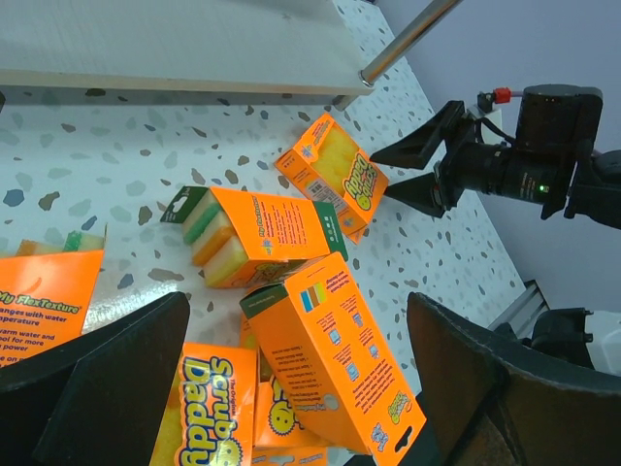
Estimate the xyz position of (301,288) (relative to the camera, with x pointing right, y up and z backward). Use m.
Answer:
(-0.011, -0.039, -0.279)

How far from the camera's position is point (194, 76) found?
1.183 ft

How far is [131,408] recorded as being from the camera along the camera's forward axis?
101mm

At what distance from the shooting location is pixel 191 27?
383 mm

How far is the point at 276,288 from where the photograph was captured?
0.277 m

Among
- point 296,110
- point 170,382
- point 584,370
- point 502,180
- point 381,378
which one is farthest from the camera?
point 296,110

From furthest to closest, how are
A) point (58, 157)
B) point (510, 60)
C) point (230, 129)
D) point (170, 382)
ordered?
1. point (510, 60)
2. point (230, 129)
3. point (58, 157)
4. point (170, 382)

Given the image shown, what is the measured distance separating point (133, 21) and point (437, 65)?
0.674 metres

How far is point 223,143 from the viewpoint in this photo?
0.435 meters

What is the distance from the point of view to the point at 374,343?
0.307 metres

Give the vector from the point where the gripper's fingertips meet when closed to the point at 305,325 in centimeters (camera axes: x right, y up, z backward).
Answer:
(0.0, -3.9, -12.2)

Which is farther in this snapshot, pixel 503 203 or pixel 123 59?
pixel 503 203

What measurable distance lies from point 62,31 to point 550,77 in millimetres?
758

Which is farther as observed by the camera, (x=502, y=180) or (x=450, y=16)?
(x=450, y=16)

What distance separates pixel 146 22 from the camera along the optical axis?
349mm

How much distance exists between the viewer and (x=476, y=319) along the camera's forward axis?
61.1 cm

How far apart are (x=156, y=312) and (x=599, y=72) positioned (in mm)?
810

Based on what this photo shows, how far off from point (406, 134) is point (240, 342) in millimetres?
515

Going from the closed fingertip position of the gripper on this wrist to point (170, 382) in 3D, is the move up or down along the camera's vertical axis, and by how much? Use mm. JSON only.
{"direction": "down", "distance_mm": 26}

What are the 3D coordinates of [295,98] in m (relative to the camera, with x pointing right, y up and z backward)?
(-0.031, 0.199, -0.547)

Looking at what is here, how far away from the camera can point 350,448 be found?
277 mm

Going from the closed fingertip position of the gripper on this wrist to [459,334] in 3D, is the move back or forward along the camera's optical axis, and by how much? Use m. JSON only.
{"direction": "back", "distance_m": 0.051}

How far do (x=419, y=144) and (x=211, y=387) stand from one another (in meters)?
0.344

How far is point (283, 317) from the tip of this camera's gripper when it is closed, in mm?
139

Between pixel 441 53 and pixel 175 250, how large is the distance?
0.739m

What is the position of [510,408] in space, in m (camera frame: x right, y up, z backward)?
(0.037, -0.033, -0.071)

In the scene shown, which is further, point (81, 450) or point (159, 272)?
point (159, 272)
